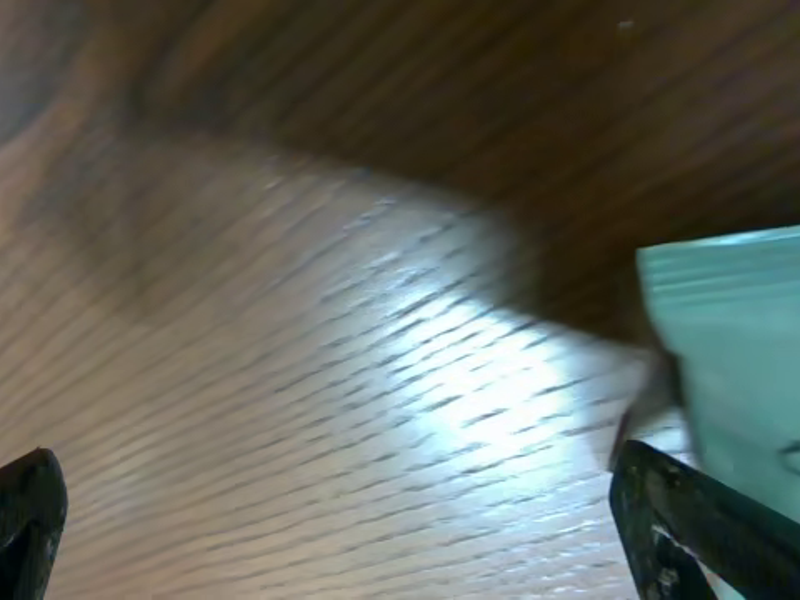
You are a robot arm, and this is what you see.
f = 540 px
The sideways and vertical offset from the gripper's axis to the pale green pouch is 5.9 centimeters to the right and 4.1 centimeters up.
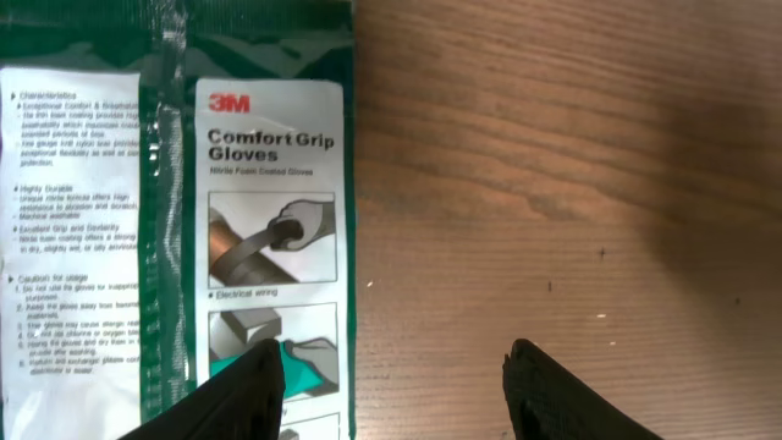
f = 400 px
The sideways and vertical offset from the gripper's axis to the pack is 8.4 centimeters to the left and 0.3 centimeters up.
